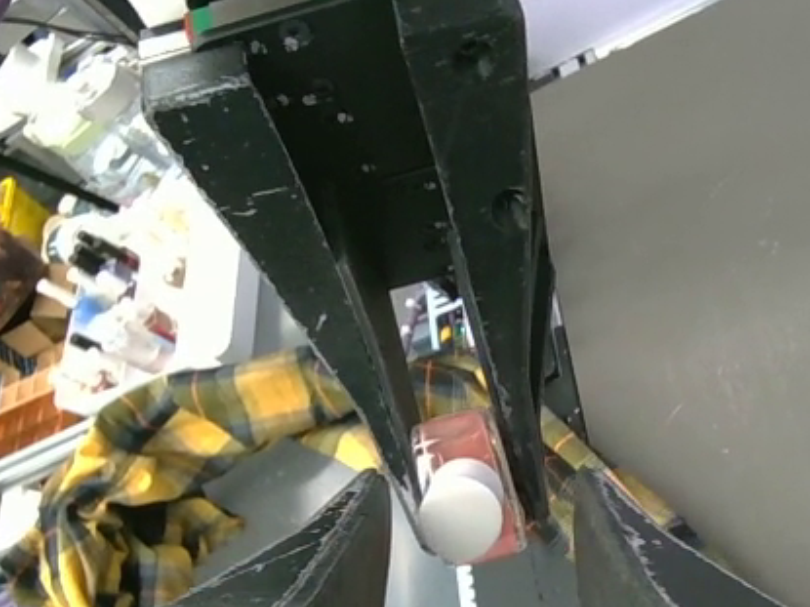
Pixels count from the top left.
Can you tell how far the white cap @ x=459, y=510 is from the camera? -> 16.3 cm, roughly.
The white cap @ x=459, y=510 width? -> It's about 1.8 cm across.
